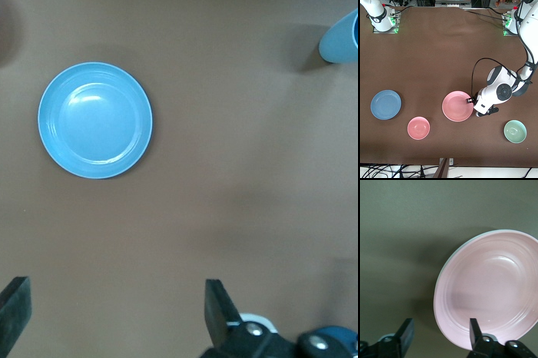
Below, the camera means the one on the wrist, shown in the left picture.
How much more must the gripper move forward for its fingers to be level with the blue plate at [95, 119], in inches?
15.2
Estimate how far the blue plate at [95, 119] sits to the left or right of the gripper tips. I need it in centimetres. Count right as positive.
-6.5
